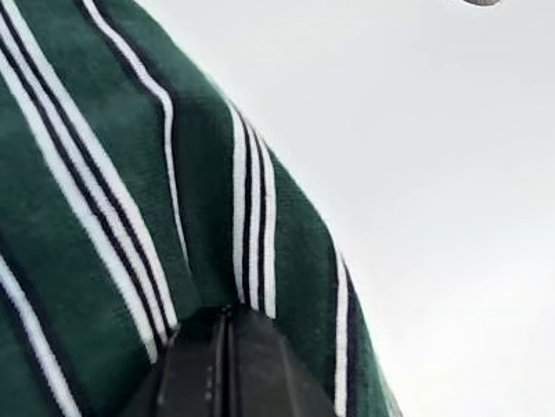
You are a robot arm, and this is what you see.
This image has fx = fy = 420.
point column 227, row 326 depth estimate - 8.6 centimeters
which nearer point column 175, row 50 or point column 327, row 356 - point column 327, row 356
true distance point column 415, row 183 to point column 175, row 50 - 9.8 centimeters
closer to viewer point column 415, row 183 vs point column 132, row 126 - point column 132, row 126
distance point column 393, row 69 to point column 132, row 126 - 12.7 centimeters
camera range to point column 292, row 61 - 17.0 centimeters
